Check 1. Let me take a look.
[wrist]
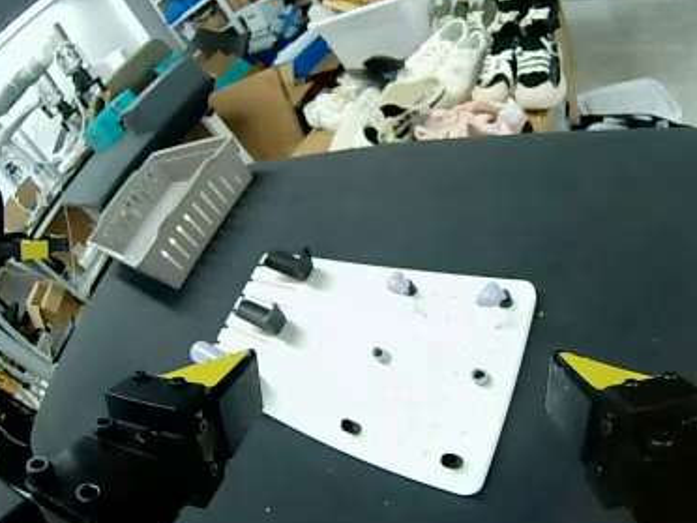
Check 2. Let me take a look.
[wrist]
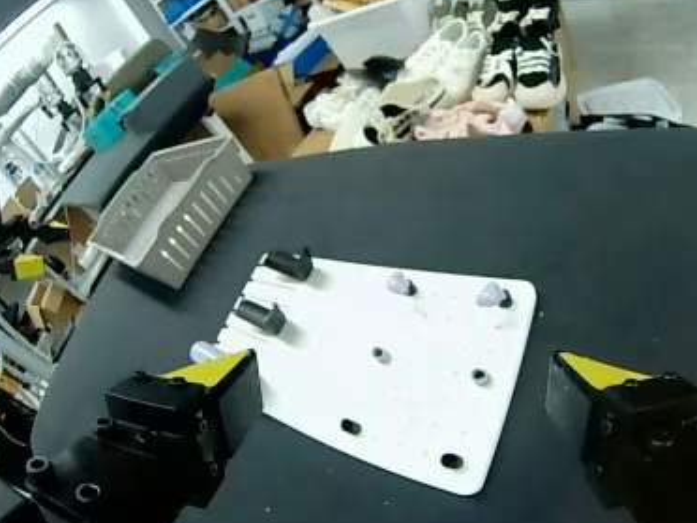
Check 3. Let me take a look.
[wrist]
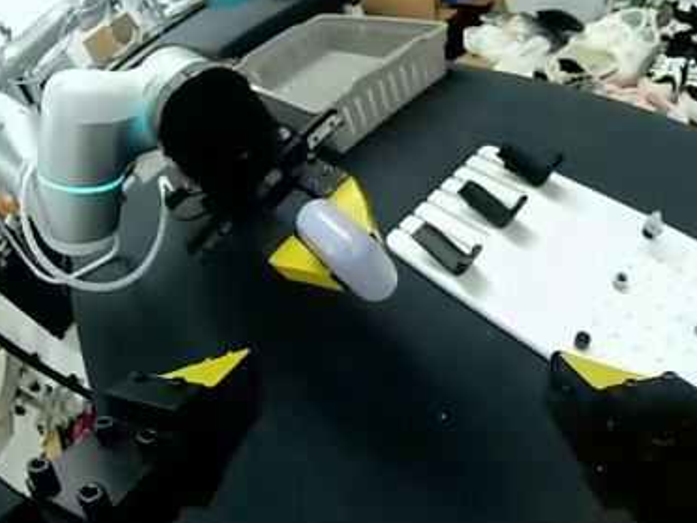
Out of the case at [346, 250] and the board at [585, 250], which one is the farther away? The board, I'd say.
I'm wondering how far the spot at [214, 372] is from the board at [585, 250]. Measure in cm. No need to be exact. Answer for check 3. About 30 centimetres apart.
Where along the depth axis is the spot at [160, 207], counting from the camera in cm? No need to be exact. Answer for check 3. 59 centimetres from the camera.
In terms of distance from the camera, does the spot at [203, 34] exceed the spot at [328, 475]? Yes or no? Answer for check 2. yes
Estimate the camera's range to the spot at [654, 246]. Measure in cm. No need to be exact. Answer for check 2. About 23 centimetres.
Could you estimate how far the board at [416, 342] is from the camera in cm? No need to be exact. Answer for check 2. That's 29 centimetres.
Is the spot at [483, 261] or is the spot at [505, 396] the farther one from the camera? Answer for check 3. The farther one is the spot at [483, 261].
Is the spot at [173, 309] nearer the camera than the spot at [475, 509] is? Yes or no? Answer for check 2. no
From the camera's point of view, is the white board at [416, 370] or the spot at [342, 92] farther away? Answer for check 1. My answer is the spot at [342, 92].
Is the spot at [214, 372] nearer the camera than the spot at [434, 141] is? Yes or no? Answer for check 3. yes
